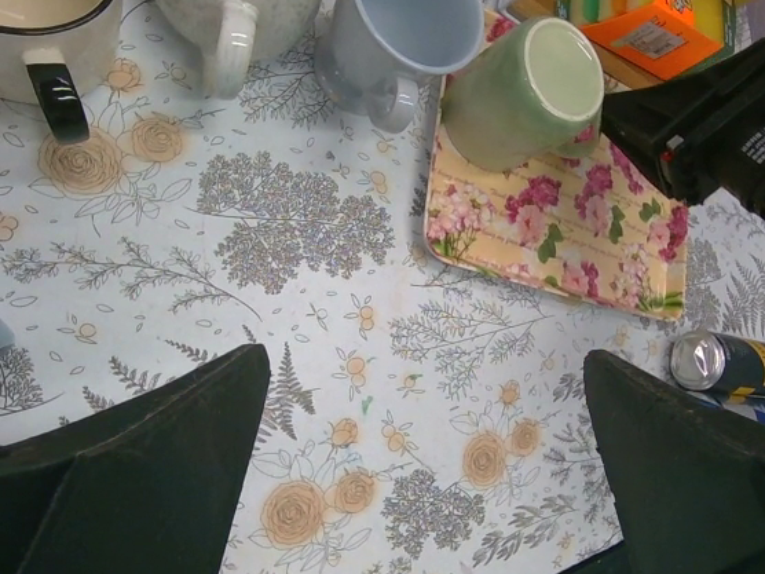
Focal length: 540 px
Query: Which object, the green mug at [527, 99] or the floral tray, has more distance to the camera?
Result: the floral tray
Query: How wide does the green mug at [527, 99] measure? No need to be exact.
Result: 11cm
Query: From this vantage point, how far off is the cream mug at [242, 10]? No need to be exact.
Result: 27cm
